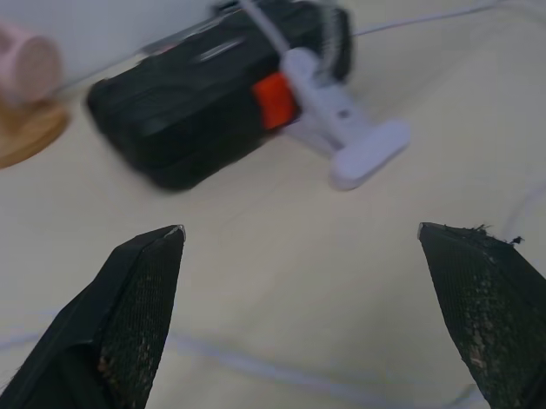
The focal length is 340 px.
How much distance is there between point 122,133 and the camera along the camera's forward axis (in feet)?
0.879

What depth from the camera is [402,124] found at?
0.269 metres

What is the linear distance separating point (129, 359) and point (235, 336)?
0.121m

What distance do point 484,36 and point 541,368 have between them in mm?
398

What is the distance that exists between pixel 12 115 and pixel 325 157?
375 millimetres

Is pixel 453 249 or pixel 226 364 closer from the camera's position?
pixel 453 249

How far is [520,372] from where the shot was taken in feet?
0.205

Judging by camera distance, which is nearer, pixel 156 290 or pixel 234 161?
pixel 156 290

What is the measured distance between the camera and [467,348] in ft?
0.256

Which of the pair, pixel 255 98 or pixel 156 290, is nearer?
pixel 156 290

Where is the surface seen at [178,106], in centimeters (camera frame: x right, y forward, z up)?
(-7.2, 26.2, 7.5)

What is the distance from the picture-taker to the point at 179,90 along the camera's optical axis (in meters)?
0.272

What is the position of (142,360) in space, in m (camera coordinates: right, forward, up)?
(-0.027, 0.070, -0.032)

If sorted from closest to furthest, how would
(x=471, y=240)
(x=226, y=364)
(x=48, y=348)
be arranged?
(x=48, y=348), (x=471, y=240), (x=226, y=364)

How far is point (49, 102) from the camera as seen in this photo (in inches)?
17.18

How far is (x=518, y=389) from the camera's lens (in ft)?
0.206

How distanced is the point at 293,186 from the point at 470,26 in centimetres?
29.2

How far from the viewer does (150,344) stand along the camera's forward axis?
0.074 meters

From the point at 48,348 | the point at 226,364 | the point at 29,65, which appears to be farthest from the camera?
the point at 29,65

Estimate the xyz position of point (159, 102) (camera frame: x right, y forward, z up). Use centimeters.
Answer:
(-8.9, 26.7, 8.0)

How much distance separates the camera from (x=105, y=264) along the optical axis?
71mm

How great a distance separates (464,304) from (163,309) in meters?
0.072

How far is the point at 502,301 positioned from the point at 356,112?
0.731 feet
